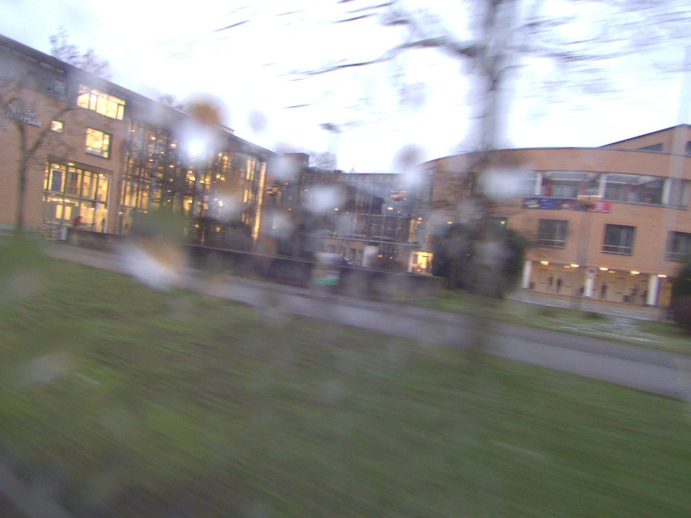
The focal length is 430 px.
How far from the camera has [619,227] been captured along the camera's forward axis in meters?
37.1

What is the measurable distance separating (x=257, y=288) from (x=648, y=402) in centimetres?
972

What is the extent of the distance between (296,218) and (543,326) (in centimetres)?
1414

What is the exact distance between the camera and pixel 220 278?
1438 cm

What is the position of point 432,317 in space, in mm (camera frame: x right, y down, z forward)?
(2126, 1399, 10488)

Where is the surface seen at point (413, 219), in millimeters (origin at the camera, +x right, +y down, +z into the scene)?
(2705, -1510, 17256)

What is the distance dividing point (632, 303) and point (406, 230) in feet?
106

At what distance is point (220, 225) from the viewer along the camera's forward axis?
26.9m

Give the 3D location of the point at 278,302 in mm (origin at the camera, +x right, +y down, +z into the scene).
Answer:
(-1579, 981, 9948)

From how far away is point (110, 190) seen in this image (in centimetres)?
4032

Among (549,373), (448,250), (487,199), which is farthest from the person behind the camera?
(448,250)

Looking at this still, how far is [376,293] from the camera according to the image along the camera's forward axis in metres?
13.1

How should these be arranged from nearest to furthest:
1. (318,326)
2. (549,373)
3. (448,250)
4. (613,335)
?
1. (549,373)
2. (318,326)
3. (613,335)
4. (448,250)

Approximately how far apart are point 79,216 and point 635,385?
4048 cm

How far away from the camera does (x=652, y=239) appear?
36.6m

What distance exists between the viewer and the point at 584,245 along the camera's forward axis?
37524 mm

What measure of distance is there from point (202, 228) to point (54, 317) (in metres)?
21.1

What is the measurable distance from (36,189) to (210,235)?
19.4m

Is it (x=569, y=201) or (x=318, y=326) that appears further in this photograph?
(x=569, y=201)

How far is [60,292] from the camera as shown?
26.2ft

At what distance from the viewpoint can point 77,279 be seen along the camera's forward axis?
956cm

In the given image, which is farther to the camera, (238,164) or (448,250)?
(238,164)

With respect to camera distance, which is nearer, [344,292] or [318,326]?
[318,326]
